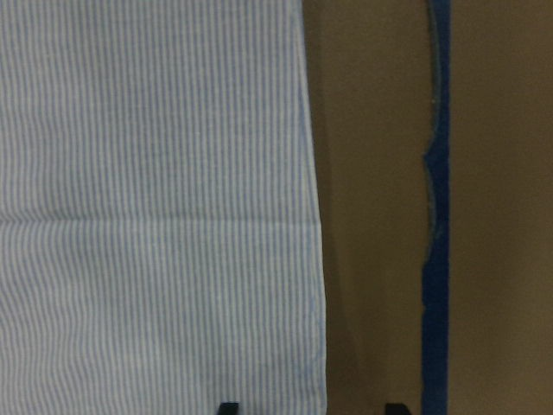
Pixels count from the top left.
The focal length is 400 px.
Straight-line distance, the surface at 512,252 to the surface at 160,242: 131 millimetres.
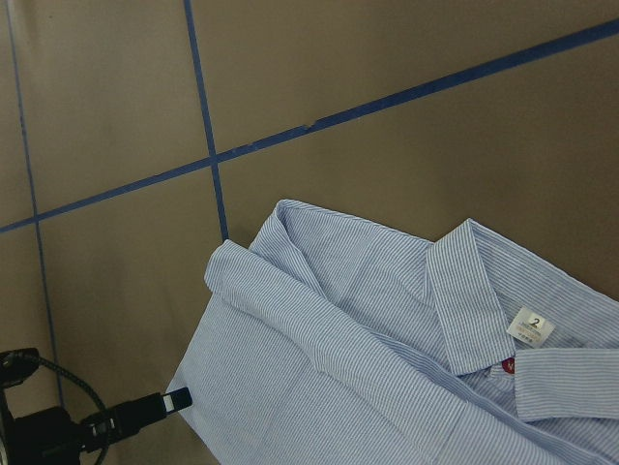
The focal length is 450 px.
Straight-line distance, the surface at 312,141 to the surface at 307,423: 274 millimetres.
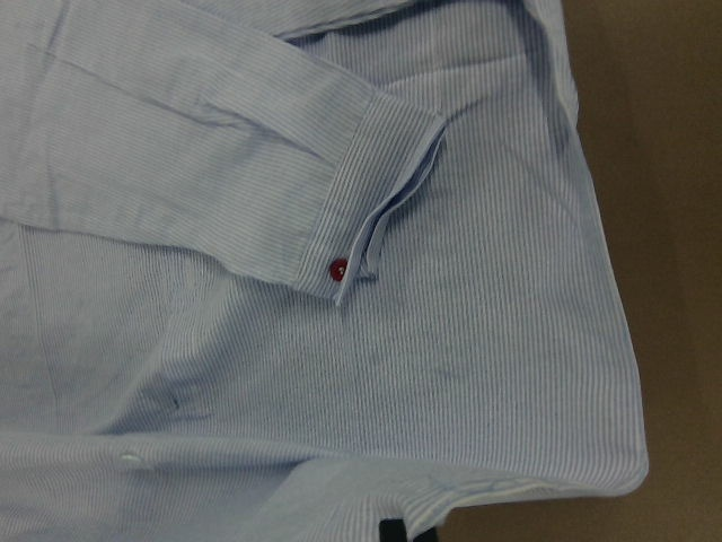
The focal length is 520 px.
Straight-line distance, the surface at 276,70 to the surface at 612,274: 216 millimetres.
